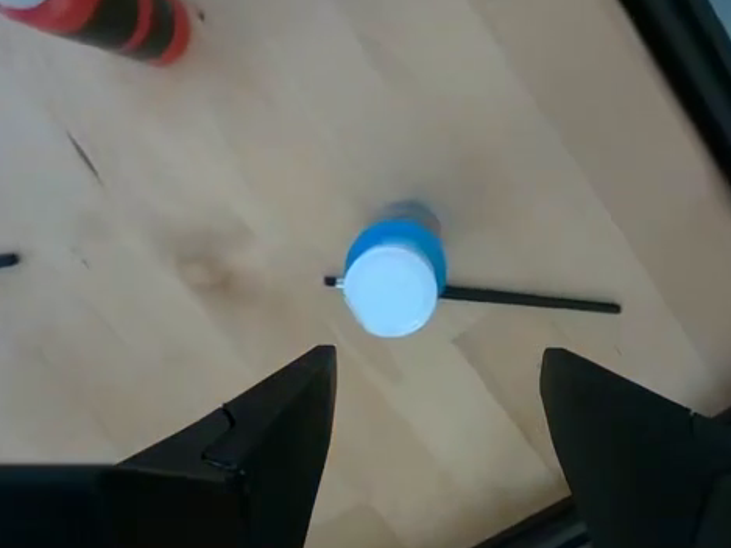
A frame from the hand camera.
Hey, which is nearer the camera, the blue white-capped pot near (395,284) or the point at (253,332)?
the blue white-capped pot near (395,284)
Hey, which is nearer the camera, the thin brush near (527,301) or the point at (66,361)?
the thin brush near (527,301)
Hey, which is nearer the camera, the point at (98,200) or the point at (363,266)?
the point at (363,266)
